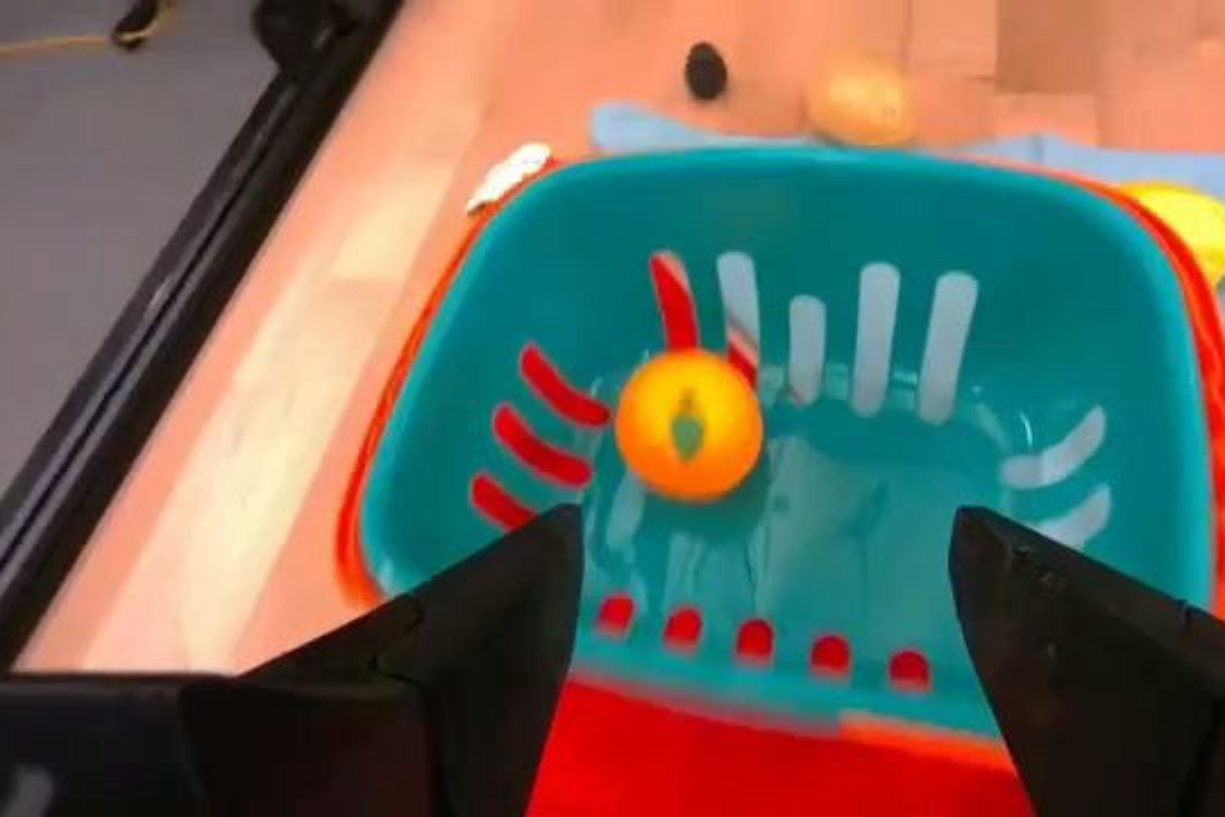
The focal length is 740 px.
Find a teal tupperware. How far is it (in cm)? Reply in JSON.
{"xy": [949, 293], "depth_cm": 25.5}
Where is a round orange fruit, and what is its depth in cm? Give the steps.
Position in the image: (688, 418)
Edges: (689, 350), (689, 500)
Span in the image = 500 - 350 = 150 px
Actual span ≈ 5.3 cm
Distance = focal length · actual span / span in the image = 740 · 5.3 / 150 = 26.1 cm
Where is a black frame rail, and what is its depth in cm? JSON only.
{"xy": [318, 35], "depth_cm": 46.8}
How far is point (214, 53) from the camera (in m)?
2.14
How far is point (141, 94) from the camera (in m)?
2.10
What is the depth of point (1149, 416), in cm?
19.6
